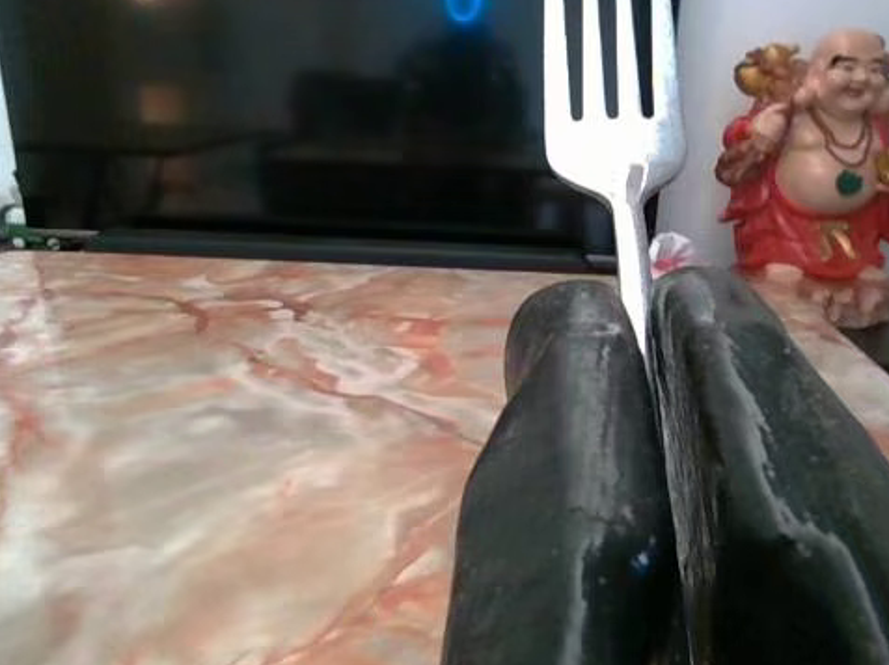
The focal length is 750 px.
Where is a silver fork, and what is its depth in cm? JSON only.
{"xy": [619, 159], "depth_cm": 11.8}
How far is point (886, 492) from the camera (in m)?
0.07
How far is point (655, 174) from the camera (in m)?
0.12
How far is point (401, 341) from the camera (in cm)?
62.6
